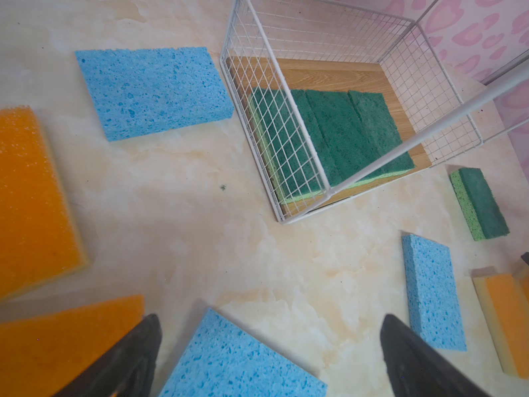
Q: After the gripper moves 8 cm in its pointing direction, are the fingertips short of the point level with the orange sponge near x=18, y=237? Reply YES or NO.
A: NO.
Q: Which vertical direction in image space decreases the gripper's distance from the blue sponge near x=155, y=90?
A: Up.
Q: Which side of the green-topped sponge near x=483, y=217 are the jaws on in the picture, left or right?
A: Left.
Q: Is the orange sponge near x=18, y=237 to the right of the blue sponge near x=155, y=90 or to the left of it, in the image?
A: Left.
Q: To bring the green-topped sponge near x=483, y=217 over to the blue sponge near x=155, y=90, does the robot need to move it down or up in the image?
A: Up.
